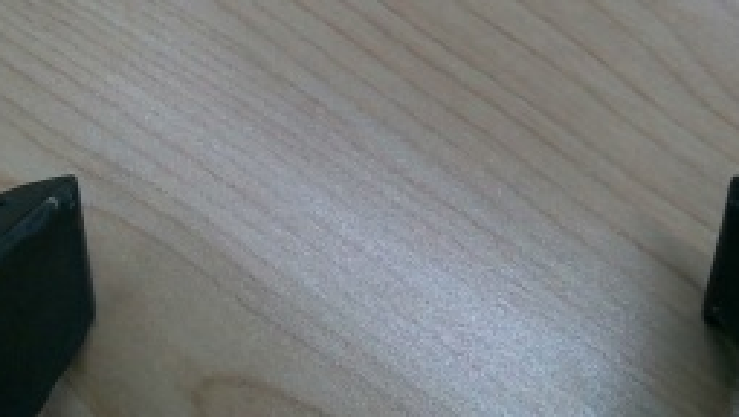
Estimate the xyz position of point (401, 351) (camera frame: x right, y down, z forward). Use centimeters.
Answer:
(0.5, 2.1, 9.7)

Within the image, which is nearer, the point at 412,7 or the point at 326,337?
the point at 326,337

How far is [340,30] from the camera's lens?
119mm

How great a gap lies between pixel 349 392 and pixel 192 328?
0.084ft

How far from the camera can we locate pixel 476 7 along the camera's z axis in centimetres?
12.2

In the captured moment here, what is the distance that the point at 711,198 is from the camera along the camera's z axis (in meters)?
0.11

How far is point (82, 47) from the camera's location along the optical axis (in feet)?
0.38

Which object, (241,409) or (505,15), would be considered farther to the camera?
(505,15)

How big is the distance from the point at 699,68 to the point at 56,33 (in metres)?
0.12

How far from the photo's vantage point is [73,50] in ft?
0.38

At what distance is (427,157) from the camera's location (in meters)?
0.11

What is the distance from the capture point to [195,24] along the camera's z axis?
0.12 meters

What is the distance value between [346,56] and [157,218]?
4.5 centimetres

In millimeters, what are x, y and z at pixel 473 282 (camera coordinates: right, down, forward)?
(16, 11, 101)

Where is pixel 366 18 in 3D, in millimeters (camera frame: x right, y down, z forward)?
(-1, -37, 120)

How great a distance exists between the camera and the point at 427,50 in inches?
4.63

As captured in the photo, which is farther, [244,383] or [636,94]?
[636,94]

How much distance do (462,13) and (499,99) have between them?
21 millimetres

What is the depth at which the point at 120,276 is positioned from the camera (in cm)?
9.9

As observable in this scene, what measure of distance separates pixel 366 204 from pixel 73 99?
57mm

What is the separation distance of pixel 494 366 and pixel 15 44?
0.340ft
